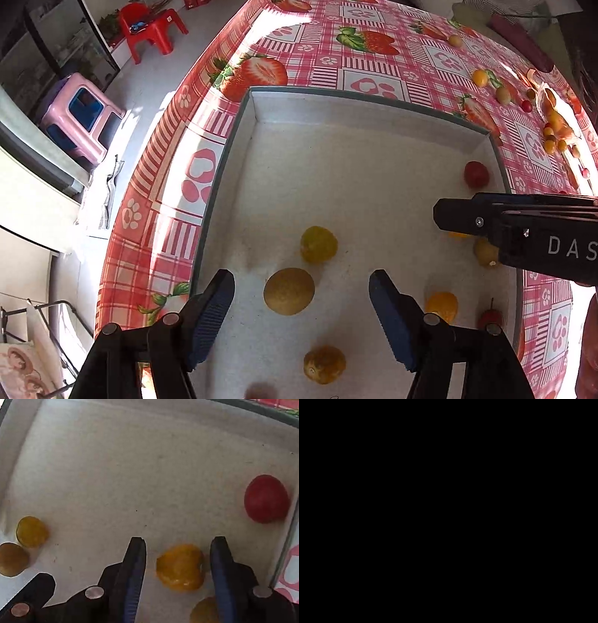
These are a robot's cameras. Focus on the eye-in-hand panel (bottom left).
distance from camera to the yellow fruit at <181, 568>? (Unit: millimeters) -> 110
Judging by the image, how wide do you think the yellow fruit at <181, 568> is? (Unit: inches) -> 0.9
